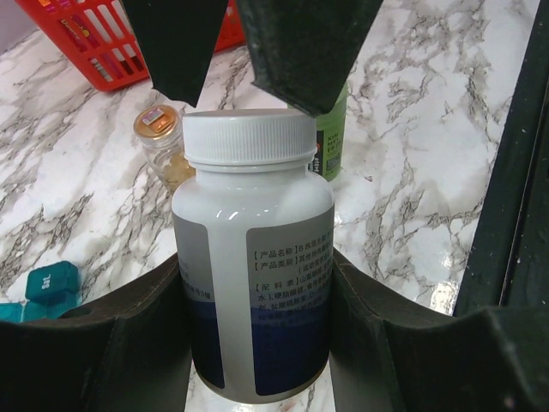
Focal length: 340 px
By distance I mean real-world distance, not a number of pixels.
(1) distance pixel 280,116 and pixel 152,54
Solution: about 0.054 m
(2) Range to pixel 280,116?
Solution: about 0.082 m
(3) does the camera sit more than 0.07 m from pixel 257,48
Solution: no
(4) does pixel 321,396 sit further than 0.12 m away from the lens
Solution: yes
(5) How far away does pixel 162,324 sit from the point where this was shot?
Solution: about 0.095 m
